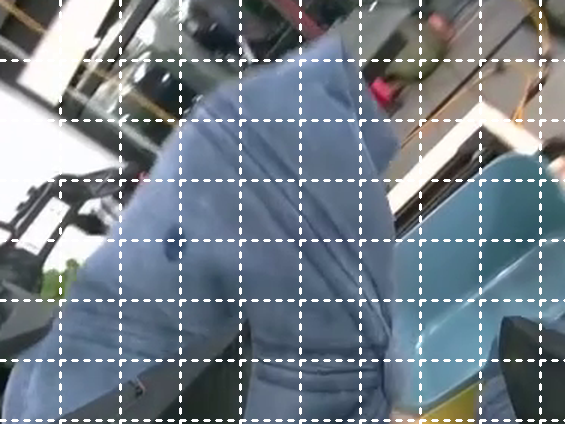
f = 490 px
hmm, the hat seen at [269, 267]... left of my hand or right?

left

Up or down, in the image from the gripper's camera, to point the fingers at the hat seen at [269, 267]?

up

